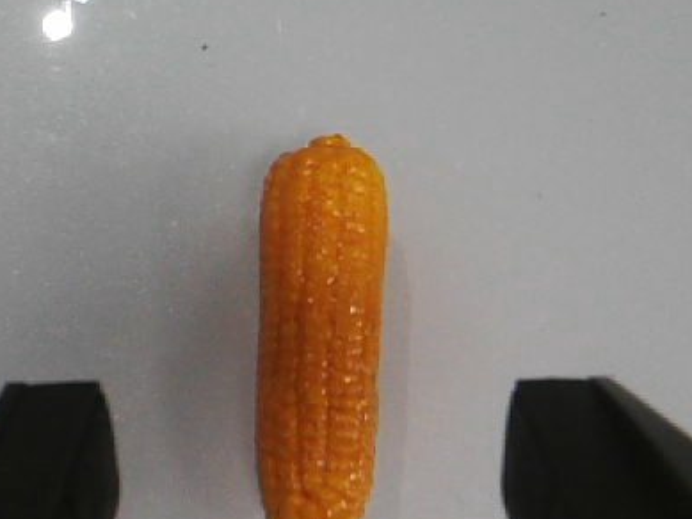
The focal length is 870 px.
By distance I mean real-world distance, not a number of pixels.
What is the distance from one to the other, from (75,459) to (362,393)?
0.182 meters

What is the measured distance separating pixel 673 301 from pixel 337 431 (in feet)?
0.471

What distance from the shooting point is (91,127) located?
329mm

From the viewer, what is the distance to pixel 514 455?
0.368ft

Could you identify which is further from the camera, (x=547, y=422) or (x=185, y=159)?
(x=185, y=159)

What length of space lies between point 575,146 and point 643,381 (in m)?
0.091

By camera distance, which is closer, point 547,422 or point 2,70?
point 547,422

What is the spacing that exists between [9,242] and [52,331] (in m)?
0.037

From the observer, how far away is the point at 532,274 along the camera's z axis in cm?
33.3

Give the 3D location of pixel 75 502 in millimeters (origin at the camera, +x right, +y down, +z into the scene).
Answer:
(-30, 27, 97)

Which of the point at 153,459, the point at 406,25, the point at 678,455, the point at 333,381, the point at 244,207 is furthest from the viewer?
the point at 406,25

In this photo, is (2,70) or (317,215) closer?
(317,215)

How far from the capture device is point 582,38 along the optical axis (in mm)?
358

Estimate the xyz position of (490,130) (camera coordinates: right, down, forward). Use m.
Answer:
(0.056, -0.051, 0.345)

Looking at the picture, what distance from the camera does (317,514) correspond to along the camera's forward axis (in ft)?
0.888

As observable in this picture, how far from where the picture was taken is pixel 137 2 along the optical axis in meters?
0.344

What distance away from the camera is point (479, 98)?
0.348 meters

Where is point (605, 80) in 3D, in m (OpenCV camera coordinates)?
(0.103, -0.071, 0.355)

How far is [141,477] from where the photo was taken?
302 millimetres

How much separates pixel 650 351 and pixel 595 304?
0.025 meters

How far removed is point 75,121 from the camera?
1.080 feet

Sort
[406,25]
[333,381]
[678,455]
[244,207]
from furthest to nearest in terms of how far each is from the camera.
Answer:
1. [406,25]
2. [244,207]
3. [333,381]
4. [678,455]

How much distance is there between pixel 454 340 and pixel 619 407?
8.57 inches
